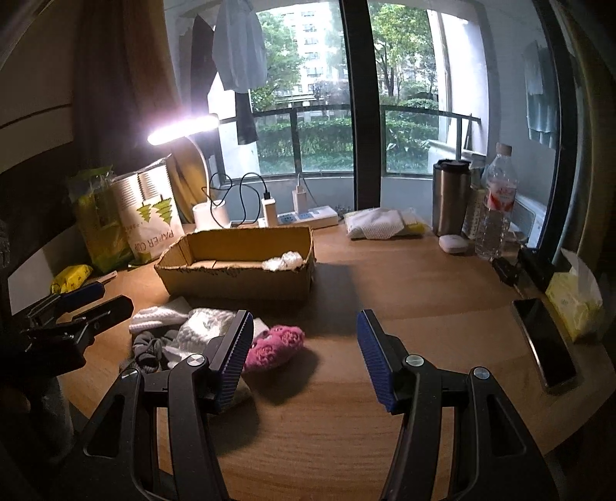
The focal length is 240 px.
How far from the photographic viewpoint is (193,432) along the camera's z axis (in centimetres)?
4.4

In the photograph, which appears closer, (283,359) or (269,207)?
(283,359)

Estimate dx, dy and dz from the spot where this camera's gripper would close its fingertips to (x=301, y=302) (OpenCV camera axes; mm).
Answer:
(-4, 39, 221)

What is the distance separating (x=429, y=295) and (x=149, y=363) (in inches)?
15.94

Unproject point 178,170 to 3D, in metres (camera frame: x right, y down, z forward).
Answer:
(-0.346, -0.224, 0.561)

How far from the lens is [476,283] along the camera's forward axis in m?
0.323

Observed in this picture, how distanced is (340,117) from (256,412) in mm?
695

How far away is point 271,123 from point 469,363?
2.409 feet

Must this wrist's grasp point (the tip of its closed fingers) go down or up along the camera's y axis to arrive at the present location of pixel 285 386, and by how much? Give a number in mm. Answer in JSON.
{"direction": "down", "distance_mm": 111}

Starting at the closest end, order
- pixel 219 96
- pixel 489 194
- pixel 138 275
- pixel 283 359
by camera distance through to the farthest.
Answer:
pixel 283 359 → pixel 489 194 → pixel 138 275 → pixel 219 96

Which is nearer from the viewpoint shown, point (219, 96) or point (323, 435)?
point (323, 435)

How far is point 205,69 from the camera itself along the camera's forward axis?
53.5 cm

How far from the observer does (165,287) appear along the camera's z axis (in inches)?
14.57

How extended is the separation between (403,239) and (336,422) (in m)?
0.398

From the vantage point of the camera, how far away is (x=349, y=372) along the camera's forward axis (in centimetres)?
24.0

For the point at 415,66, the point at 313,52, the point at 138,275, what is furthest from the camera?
the point at 415,66

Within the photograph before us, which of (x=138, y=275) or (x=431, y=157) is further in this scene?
(x=431, y=157)

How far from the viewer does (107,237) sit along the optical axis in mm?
433

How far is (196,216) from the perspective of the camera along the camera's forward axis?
0.573m

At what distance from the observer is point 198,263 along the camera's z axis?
458 millimetres

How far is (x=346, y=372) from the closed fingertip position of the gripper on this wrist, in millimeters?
156

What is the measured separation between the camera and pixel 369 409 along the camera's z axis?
196mm

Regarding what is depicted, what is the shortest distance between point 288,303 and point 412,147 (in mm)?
2097

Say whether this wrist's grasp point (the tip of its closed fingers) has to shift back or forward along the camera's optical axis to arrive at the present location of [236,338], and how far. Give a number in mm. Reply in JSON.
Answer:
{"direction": "back", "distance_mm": 34}

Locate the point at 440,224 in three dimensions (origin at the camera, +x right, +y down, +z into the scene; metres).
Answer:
(0.301, -0.060, 0.459)

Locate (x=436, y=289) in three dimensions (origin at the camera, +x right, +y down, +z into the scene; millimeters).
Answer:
(212, 60, 333)

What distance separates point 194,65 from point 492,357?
966 millimetres
